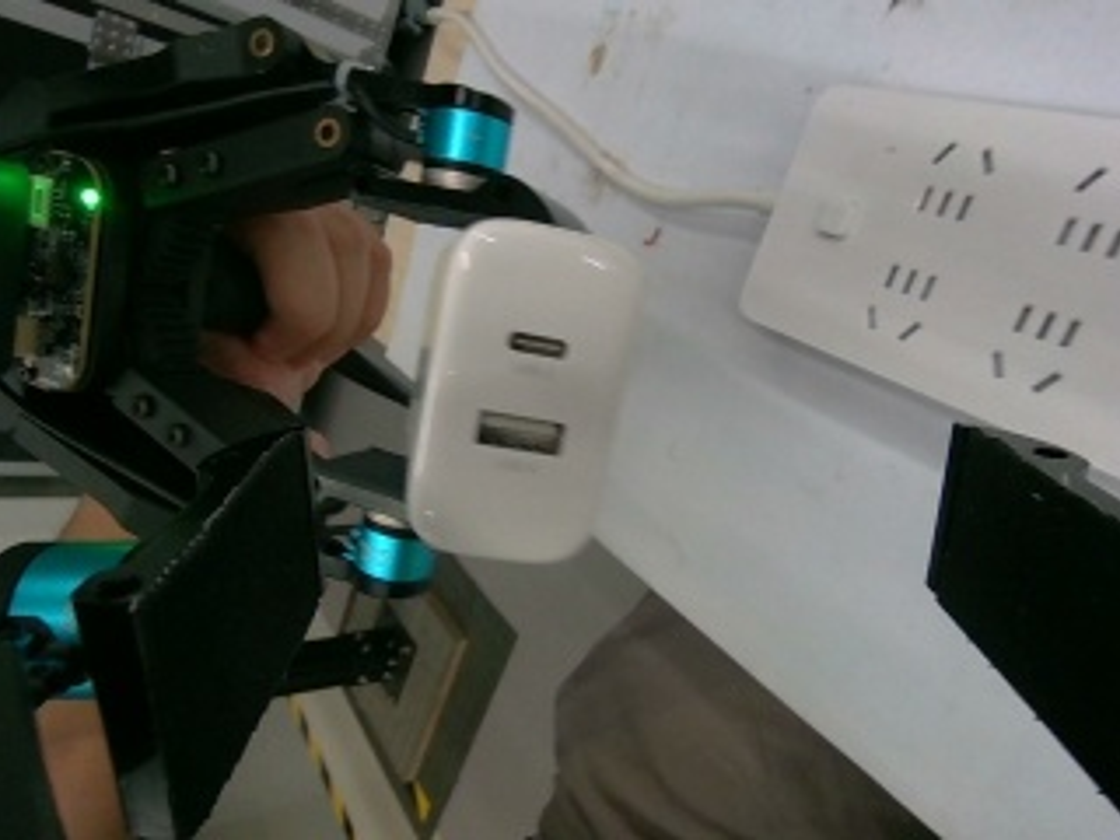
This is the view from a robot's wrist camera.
Query: Would the power strip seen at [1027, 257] lead if the power strip and the white charger got reeled in toward the camera together?
[A] yes [B] no
Result: [B]
Query: Turn this picture through a half turn: is the power strip then on the left or right of it?
[A] right [B] left
Result: [B]
Query: Suppose wrapping paper unrolled sideways across the frame reached the white charger first and the power strip second. Which edge, left or right, did it start at?
[A] left [B] right
Result: [A]
Query: With two side-by-side cameras at this spot, which would have the smaller pixel offset between views: the white charger or the power strip?
[A] the power strip [B] the white charger
Result: [A]
